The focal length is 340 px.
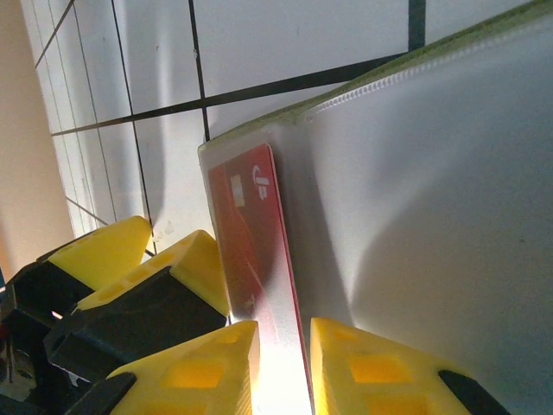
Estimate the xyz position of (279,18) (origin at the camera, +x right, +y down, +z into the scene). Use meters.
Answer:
(0.001, -0.059, 0.104)

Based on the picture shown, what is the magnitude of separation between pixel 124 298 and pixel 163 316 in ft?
0.052

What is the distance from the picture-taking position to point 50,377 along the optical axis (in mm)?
147

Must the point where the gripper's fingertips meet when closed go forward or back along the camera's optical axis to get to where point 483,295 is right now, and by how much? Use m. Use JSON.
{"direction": "back", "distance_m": 0.019}

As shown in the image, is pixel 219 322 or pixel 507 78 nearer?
pixel 507 78

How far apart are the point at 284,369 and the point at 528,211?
95mm

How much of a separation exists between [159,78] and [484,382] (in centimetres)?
18.7

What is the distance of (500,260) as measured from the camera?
0.070 metres

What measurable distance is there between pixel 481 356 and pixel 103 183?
1.118ft

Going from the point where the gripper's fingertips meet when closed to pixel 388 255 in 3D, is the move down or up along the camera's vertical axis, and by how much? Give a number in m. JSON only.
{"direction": "up", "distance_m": 0.023}

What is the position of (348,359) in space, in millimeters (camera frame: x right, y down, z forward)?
(15, 30, 68)

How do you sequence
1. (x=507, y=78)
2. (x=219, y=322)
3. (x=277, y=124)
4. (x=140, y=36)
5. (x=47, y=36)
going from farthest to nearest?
(x=47, y=36), (x=140, y=36), (x=219, y=322), (x=277, y=124), (x=507, y=78)

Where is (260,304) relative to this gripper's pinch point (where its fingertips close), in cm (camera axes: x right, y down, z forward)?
(-0.8, 0.0, 3.2)

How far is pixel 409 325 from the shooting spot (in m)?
0.090

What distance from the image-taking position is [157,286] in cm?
12.6

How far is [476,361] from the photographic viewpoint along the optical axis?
78mm

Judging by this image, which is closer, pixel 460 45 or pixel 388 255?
pixel 460 45

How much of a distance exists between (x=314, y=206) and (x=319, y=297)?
0.103ft

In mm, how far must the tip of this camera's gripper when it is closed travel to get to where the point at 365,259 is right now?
31

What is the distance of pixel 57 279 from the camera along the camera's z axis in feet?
0.687

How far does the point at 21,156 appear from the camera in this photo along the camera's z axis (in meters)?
0.576

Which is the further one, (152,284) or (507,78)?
(152,284)

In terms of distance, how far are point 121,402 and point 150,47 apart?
177 mm

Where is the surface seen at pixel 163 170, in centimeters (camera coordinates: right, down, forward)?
(-6.7, -2.4, 20.3)

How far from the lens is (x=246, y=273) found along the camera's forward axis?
127 mm

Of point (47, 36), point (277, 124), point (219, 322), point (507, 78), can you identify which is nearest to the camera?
point (507, 78)

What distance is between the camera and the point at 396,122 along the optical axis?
8.2 centimetres
